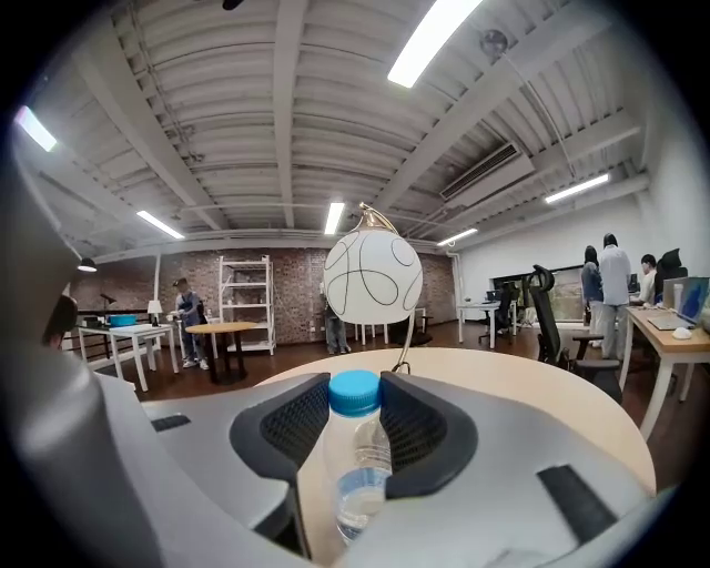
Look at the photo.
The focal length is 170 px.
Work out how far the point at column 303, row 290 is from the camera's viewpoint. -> 4.04 m
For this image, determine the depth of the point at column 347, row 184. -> 2.68 m
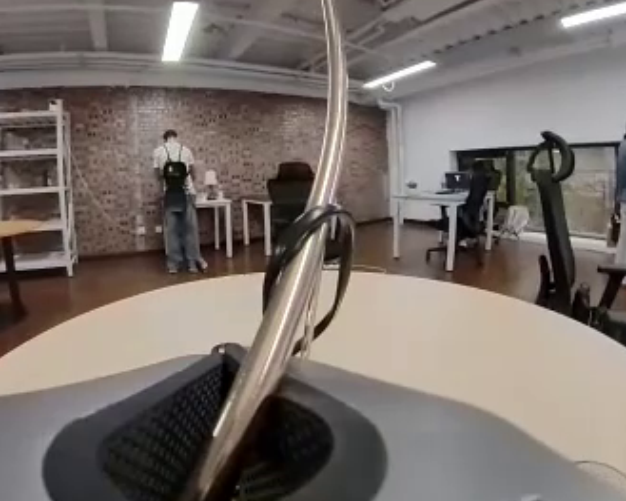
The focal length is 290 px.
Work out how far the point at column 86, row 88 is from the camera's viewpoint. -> 2.59 m
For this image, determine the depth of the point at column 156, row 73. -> 3.08 m
